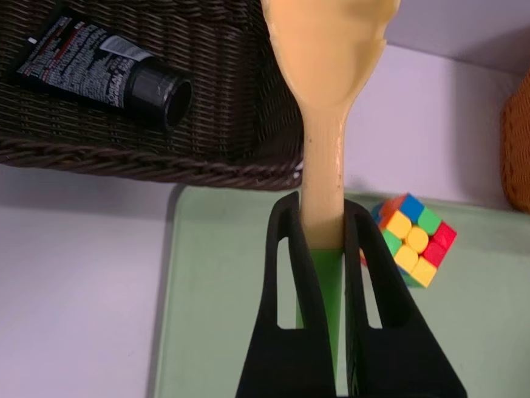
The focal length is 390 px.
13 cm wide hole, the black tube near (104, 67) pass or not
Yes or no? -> Yes
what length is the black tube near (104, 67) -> Estimated 13.6 cm.
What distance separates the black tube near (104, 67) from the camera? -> 28.0 cm or so.
